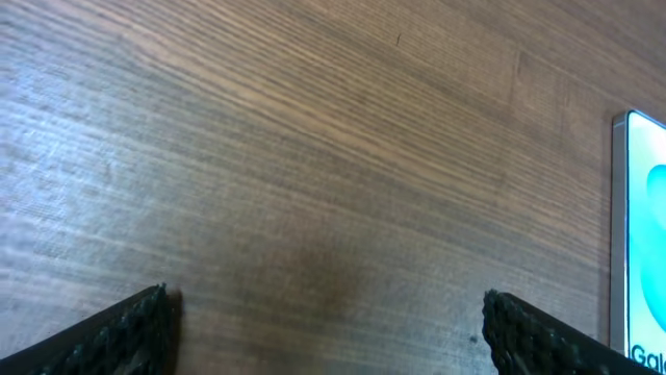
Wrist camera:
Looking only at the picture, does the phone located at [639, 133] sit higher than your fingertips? yes
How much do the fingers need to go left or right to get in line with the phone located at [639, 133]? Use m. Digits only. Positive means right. +0.177
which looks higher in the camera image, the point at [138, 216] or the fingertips the point at [138, 216]
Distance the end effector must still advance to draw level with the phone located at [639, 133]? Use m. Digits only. 0.117
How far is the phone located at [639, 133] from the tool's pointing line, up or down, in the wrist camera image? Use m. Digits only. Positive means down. -0.016
